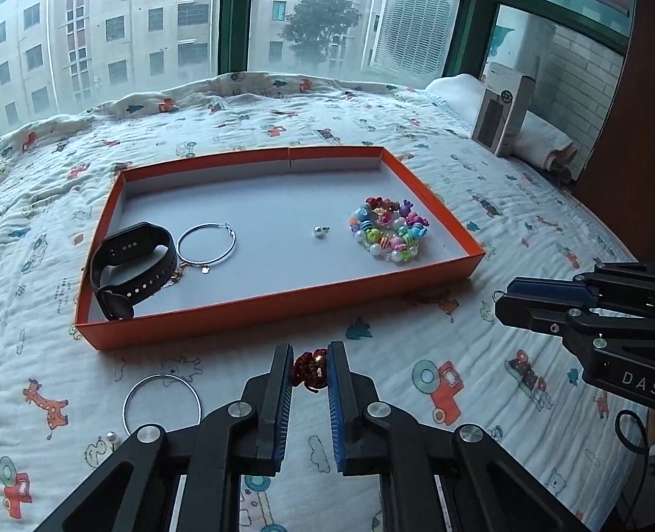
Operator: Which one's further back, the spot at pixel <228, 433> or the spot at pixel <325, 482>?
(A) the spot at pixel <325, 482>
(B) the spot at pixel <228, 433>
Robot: (A)
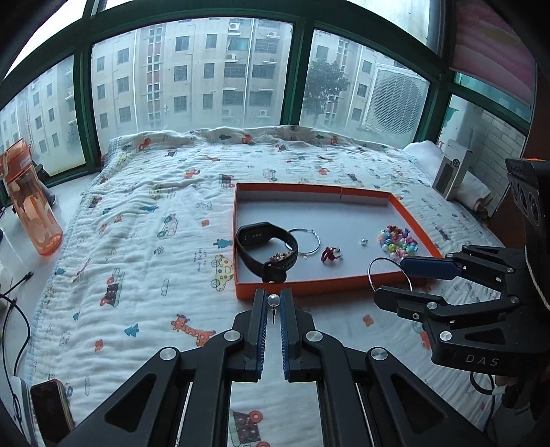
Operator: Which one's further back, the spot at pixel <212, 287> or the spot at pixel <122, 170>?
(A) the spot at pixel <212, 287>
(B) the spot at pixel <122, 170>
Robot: (B)
